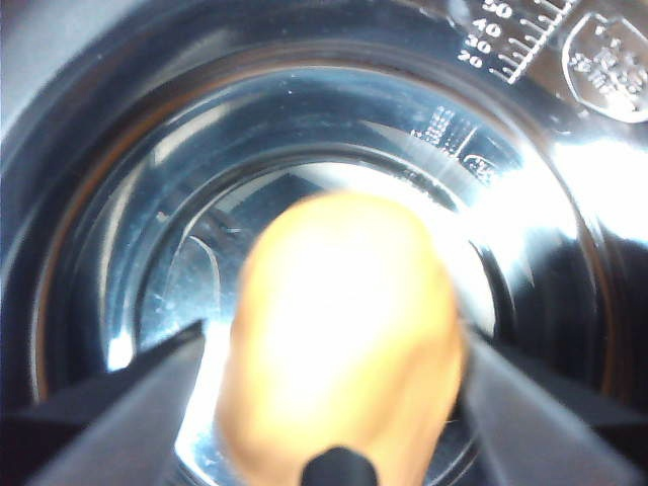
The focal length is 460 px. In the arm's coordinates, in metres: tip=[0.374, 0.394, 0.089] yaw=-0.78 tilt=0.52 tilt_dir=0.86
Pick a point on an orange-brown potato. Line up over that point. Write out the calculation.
Orange-brown potato: at (344, 324)
Where the gripper would land: (331, 329)
Offset right in the picture ~ 0.004 m
Offset up in the picture ~ 0.003 m
Picture right, in the arm's axes = (cos(yaw), sin(yaw)) = (cos(-0.78), sin(-0.78)) = (0.711, -0.703)
Picture up, in the arm's axes = (-sin(yaw), cos(yaw)) = (0.703, 0.711)
Move = offset right * picture right + offset up * picture up = 0.004 * (0.711, -0.703) + 0.003 * (0.703, 0.711) = (0.005, -0.001) m
Goal = tip + move = (0.374, 0.394) + (0.005, -0.001) = (0.379, 0.393) m
Distance to move = sqrt(0.005**2 + (-0.001)**2) = 0.005 m
Lined up already (within 0.02 m)? 0.005 < 0.02, so yes
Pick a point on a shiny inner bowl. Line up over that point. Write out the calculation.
Shiny inner bowl: at (100, 161)
Where the gripper would land: (331, 329)
Offset right in the picture ~ -0.072 m
Offset up in the picture ~ 0.050 m
Picture right, in the arm's axes = (cos(yaw), sin(yaw)) = (cos(-0.78), sin(-0.78)) = (0.711, -0.703)
Picture up, in the arm's axes = (-sin(yaw), cos(yaw)) = (0.703, 0.711)
Move = offset right * picture right + offset up * picture up = -0.072 * (0.711, -0.703) + 0.050 * (0.703, 0.711) = (-0.016, 0.086) m
Goal = tip + move = (0.374, 0.394) + (-0.016, 0.086) = (0.358, 0.480) m
Distance to move = sqrt((-0.016)**2 + 0.086**2) = 0.087 m
Lined up already (within 0.02 m)? 0.087 >= 0.02, so no
